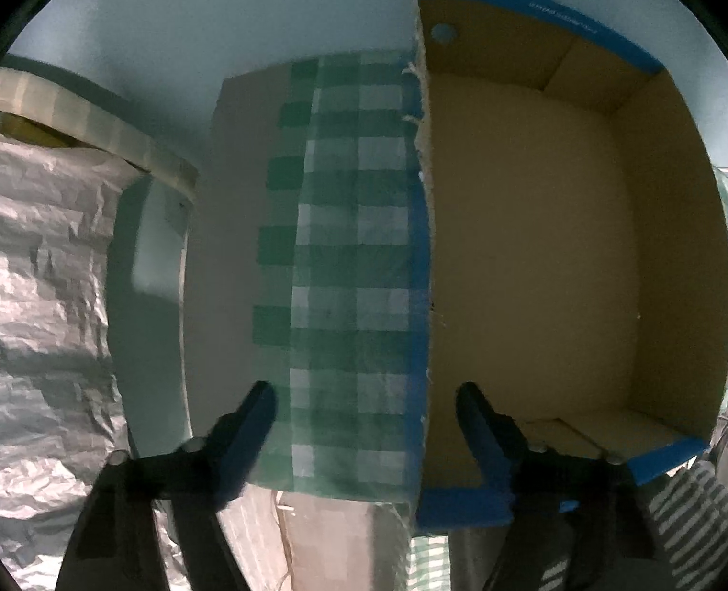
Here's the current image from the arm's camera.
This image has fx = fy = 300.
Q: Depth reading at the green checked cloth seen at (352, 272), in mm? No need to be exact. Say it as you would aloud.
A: Two hundred nine millimetres
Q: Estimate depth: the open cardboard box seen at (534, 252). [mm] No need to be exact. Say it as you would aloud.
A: Two hundred millimetres
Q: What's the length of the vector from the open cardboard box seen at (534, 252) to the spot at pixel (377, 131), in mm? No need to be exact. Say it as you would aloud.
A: One hundred fifty-seven millimetres
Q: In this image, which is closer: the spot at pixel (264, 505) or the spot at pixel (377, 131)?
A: The spot at pixel (377, 131)
